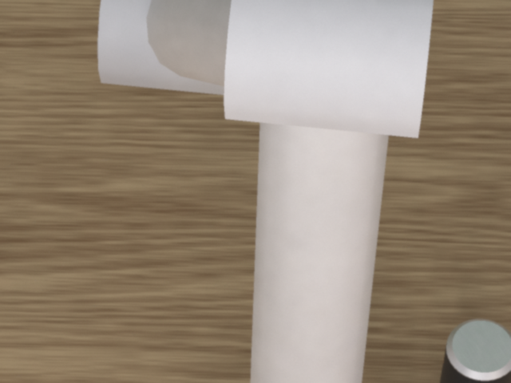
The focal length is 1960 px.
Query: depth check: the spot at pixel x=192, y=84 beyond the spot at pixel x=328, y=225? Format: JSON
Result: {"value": true}
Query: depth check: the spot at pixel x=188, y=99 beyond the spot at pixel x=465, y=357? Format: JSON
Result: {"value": true}
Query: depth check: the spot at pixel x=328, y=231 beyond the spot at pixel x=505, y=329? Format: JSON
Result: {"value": false}
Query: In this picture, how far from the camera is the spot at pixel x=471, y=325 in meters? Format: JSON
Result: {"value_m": 1.46}
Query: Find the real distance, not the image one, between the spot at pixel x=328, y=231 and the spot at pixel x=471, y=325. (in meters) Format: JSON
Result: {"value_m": 0.39}
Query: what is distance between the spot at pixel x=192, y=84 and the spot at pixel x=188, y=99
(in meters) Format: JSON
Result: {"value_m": 0.46}
